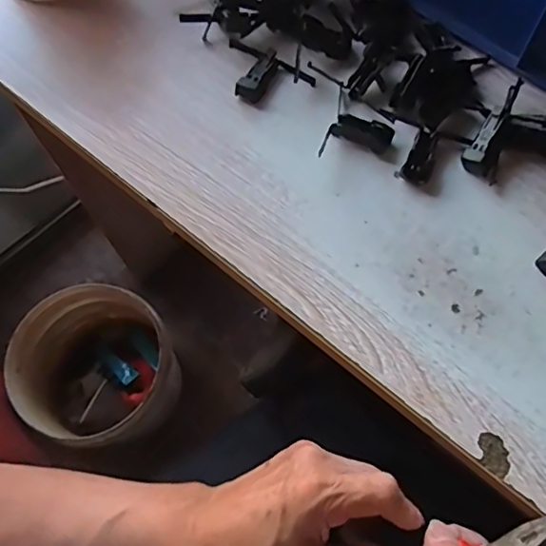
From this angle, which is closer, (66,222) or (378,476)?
(378,476)

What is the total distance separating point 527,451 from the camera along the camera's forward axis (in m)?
0.353

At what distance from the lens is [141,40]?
49.5 cm

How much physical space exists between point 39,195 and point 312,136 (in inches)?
34.93

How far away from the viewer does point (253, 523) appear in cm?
32.7

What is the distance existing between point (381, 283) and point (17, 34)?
1.284 feet

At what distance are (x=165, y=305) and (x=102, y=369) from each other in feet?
0.653

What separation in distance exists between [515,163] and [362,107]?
0.418ft

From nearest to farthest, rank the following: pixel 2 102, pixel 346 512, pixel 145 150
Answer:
pixel 346 512, pixel 145 150, pixel 2 102

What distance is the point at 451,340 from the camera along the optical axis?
38.1 centimetres

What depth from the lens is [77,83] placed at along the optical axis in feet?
1.563

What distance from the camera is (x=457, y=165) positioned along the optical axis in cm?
42.6

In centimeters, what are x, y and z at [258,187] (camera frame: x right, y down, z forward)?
(-1.1, -6.6, 43.1)

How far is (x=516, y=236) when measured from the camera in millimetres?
405

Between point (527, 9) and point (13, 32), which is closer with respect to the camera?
point (527, 9)

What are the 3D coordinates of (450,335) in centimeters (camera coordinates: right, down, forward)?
(12.2, 4.3, 38.3)

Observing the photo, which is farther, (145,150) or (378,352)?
(145,150)

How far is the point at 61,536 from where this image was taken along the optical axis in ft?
1.116

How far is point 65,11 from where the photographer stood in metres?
0.509

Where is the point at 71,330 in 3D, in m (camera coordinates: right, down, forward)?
(-0.379, 0.109, 1.047)

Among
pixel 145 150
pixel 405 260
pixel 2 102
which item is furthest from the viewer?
pixel 2 102

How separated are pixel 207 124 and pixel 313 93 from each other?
9.1 cm

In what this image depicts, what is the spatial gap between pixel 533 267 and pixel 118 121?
0.343 m
